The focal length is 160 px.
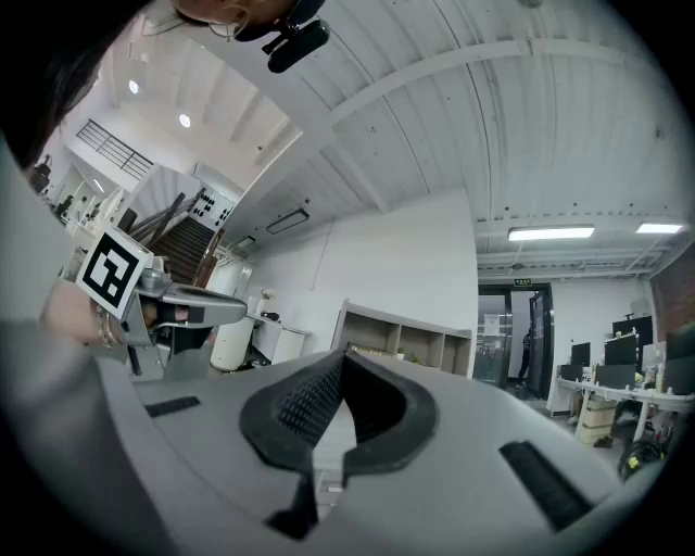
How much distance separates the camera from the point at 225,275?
5.844 metres

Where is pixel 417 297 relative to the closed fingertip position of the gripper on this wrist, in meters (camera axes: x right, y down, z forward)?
(0.635, 0.172, 1.275)

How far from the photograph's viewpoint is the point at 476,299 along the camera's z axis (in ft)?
3.513

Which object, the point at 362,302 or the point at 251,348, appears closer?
the point at 362,302

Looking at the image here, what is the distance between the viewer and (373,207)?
2.263 metres

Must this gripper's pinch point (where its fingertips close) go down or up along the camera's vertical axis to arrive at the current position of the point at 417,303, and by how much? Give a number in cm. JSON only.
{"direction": "down", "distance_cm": 22.6}

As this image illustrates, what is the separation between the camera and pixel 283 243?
11.986 feet

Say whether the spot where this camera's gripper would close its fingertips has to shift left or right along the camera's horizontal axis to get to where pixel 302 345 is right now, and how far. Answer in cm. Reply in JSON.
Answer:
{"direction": "left", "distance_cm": 56.1}

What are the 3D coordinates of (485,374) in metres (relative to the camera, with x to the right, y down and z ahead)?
(2.843, 2.098, 2.417)

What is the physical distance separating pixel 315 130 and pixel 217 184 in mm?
6263

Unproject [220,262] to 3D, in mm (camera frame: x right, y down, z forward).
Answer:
(-5488, -415, 6087)

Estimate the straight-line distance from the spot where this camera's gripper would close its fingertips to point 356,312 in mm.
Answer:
721

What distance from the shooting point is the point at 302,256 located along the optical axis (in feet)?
9.400

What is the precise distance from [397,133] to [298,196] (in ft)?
5.602

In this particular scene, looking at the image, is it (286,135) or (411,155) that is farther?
(286,135)

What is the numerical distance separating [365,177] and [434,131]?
828 mm

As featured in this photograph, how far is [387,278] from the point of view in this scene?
1.654 metres

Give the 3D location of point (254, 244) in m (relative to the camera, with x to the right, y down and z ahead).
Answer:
(-2.851, -0.831, 4.622)

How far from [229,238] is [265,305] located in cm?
408.1

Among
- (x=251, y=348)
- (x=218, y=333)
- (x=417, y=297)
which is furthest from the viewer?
(x=251, y=348)

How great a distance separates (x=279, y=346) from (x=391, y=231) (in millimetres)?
1851

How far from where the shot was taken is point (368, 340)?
2.947 ft

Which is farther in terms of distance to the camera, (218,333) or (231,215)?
(231,215)

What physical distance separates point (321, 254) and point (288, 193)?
1.125 metres

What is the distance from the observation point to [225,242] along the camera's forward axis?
492.3 centimetres

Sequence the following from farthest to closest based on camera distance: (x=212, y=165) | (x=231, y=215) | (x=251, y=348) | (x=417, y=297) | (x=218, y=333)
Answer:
(x=212, y=165), (x=231, y=215), (x=251, y=348), (x=218, y=333), (x=417, y=297)

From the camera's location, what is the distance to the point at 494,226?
1747 mm
